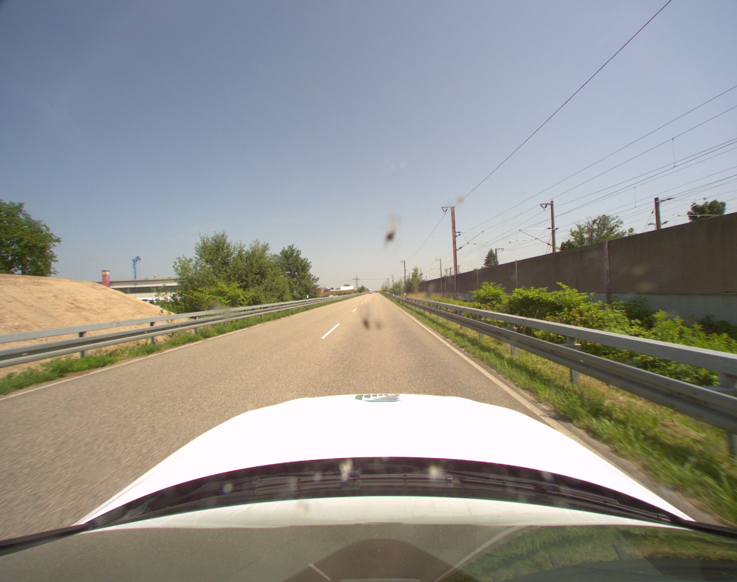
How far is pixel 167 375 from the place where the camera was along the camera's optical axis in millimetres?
5347

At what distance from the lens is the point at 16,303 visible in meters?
8.52

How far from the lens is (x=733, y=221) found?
7535 millimetres

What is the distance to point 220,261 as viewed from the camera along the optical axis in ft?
69.5

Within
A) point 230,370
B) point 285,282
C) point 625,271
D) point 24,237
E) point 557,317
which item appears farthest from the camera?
point 24,237

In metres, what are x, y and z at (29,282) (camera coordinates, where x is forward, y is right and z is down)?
(9.75, -12.19, -0.23)

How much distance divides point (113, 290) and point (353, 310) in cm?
1405

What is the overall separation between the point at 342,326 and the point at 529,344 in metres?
8.20

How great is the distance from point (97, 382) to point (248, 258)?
60.3 ft

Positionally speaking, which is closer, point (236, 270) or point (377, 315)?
point (377, 315)

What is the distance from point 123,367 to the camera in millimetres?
6010

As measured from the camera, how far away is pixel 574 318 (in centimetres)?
744

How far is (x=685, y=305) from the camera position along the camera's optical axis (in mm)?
8811

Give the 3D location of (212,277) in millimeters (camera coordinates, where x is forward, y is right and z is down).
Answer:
(20940, -12211, -876)

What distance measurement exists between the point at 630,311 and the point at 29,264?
5512 cm

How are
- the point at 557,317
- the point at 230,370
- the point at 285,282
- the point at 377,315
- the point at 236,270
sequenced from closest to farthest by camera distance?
the point at 230,370 → the point at 557,317 → the point at 377,315 → the point at 236,270 → the point at 285,282

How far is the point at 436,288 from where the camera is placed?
46026mm

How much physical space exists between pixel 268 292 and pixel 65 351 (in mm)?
15877

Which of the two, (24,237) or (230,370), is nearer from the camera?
(230,370)

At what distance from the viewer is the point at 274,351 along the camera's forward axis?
7328 mm

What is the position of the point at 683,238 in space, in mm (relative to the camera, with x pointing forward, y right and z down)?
(8770, 9856, -1586)

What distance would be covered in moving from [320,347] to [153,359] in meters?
3.98

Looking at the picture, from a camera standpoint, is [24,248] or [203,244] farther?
[24,248]
